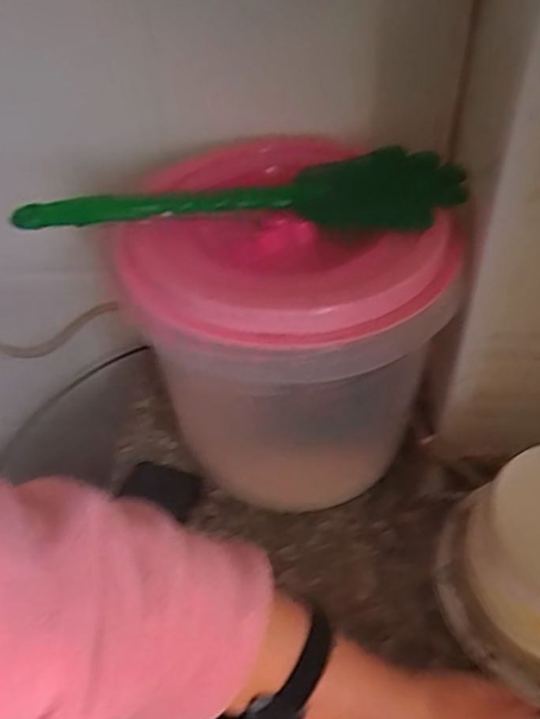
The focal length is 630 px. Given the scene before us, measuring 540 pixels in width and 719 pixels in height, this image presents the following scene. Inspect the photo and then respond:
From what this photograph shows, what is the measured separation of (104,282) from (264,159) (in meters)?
0.286

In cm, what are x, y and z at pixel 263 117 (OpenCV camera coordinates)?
(-0.8, -30.1, 78.3)

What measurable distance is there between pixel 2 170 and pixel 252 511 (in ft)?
1.814

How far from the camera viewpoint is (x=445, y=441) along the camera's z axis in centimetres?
61.6

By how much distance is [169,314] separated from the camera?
0.460 m

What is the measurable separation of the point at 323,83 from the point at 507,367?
41.3cm

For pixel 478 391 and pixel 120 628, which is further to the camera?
pixel 478 391

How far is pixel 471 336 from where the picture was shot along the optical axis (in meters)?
0.506

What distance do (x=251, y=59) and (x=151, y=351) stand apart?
38.2 cm

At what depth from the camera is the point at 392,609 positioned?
56.6 centimetres

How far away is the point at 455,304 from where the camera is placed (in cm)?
48.0

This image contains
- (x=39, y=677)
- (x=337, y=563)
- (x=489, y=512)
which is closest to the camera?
(x=39, y=677)

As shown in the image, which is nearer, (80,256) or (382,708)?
(382,708)

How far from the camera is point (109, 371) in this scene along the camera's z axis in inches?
34.70

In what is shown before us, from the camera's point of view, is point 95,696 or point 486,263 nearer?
point 95,696

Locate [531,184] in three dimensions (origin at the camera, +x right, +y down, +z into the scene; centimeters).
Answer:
(17.5, -11.7, 41.5)

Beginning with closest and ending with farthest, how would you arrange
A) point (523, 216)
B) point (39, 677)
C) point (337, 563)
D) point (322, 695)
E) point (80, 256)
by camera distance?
1. point (39, 677)
2. point (322, 695)
3. point (523, 216)
4. point (337, 563)
5. point (80, 256)

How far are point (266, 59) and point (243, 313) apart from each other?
0.324 meters

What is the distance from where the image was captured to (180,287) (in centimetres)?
46.8

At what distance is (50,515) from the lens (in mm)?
285

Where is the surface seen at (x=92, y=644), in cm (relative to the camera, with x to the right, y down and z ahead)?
(-7.4, 11.9, 26.5)

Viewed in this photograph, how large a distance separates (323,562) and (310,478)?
0.271ft

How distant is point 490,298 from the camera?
47.9cm
